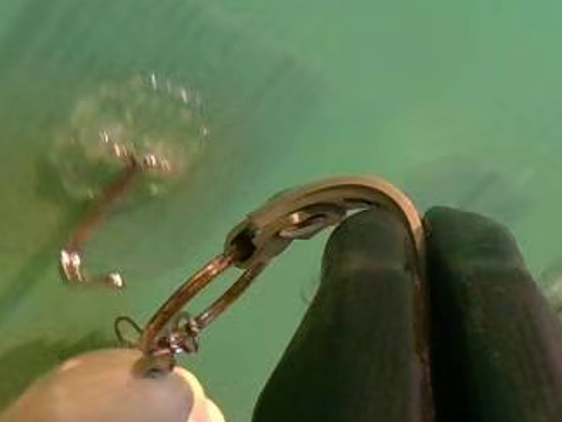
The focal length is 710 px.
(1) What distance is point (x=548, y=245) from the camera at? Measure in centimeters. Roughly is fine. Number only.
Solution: 19
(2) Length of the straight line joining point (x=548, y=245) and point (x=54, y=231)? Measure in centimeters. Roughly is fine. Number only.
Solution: 13
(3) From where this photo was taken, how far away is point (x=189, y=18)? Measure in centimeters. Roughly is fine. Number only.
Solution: 10
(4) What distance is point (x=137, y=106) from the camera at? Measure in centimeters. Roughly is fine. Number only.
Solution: 11
